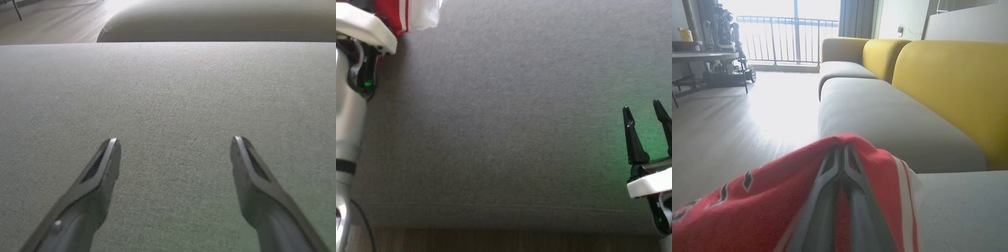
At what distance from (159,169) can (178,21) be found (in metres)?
0.468

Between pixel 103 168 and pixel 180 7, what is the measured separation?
0.593 meters

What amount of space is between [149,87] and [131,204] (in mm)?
137

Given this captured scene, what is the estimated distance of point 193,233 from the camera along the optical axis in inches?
6.08

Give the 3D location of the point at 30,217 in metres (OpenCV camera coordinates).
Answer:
(-0.089, 0.059, 0.177)

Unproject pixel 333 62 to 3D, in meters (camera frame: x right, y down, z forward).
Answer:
(0.177, -0.068, 0.289)

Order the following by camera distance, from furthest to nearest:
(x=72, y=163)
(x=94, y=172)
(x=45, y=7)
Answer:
(x=45, y=7) → (x=72, y=163) → (x=94, y=172)

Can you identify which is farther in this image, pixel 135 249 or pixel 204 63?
pixel 204 63

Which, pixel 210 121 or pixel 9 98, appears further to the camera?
pixel 9 98

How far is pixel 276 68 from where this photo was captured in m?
0.285

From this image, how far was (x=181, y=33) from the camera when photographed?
578 mm

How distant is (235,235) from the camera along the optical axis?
0.150m

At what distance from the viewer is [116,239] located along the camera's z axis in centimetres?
15.8

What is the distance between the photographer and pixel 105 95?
278 mm

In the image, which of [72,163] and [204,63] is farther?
[204,63]

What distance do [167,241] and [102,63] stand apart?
256 millimetres

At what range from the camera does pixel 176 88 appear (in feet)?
0.891

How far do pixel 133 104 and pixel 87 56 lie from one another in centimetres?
16.3

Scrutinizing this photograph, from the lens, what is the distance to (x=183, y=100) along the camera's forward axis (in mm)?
253

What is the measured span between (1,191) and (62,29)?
1.854m

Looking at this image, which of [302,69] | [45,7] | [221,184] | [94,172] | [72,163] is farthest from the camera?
[45,7]

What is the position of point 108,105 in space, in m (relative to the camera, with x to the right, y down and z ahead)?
(-0.057, -0.019, 0.262)

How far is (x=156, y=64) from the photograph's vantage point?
1.072ft
